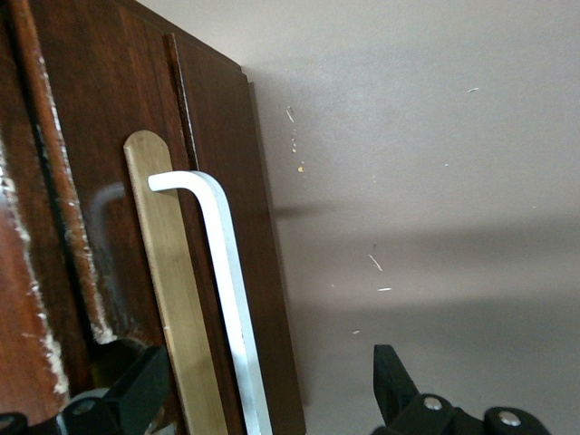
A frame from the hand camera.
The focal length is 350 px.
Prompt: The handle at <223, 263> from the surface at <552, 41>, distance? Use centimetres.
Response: 25.8

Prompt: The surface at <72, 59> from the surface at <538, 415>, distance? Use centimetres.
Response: 37.9

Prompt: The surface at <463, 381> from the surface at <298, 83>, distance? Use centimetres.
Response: 27.8

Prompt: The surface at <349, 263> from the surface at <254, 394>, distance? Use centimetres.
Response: 15.6

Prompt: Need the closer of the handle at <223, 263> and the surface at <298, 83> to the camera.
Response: handle at <223, 263>

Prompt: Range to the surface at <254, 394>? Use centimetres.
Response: 16.3

